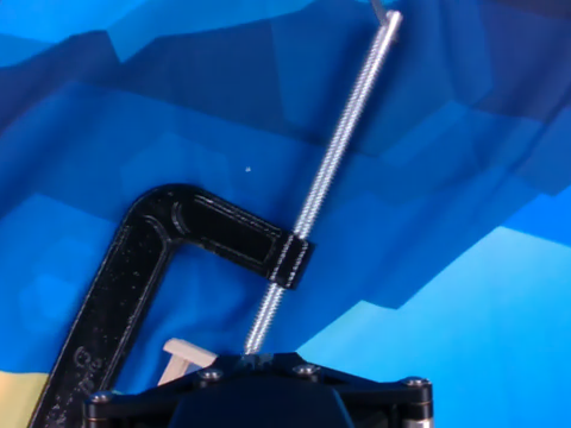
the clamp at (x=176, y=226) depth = 37.9 cm
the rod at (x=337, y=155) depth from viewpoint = 39.2 cm
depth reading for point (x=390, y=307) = 42.1 cm
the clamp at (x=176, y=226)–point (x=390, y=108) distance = 18.2 cm
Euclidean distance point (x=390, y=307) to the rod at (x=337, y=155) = 12.7 cm
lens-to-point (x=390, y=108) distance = 40.8 cm
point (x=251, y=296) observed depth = 40.3 cm
